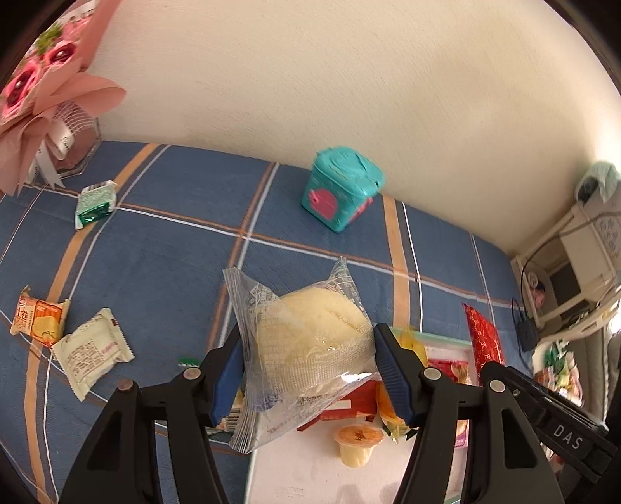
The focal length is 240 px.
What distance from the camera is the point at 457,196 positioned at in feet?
1.338

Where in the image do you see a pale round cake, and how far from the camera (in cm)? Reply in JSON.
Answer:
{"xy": [310, 328], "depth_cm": 9.5}

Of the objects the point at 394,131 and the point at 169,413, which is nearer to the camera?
the point at 169,413

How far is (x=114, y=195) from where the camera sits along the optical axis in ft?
0.764

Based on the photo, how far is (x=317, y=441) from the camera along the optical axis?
185mm

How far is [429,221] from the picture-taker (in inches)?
16.04

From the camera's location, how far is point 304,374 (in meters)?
0.091

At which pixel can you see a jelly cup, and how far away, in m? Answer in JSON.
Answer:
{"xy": [355, 444], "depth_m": 0.160}

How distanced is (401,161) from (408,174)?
1.22 inches

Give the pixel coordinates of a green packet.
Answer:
[94,204]

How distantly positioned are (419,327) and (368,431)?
153 millimetres

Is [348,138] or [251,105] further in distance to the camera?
[348,138]

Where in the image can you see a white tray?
(310, 473)

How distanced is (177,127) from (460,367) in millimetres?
578

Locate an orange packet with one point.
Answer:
(38, 319)

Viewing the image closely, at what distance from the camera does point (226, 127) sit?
0.342 m

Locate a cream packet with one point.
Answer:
(92, 350)

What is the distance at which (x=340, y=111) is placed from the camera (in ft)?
1.034

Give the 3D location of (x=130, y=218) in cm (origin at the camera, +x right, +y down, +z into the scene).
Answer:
(-22.9, -6.2, 23.8)

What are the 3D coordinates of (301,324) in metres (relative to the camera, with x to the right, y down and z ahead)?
(-0.003, 0.024, 0.095)

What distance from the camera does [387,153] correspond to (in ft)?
1.195

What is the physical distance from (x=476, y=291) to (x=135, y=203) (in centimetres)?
56.0

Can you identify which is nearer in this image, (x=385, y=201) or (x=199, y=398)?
(x=199, y=398)
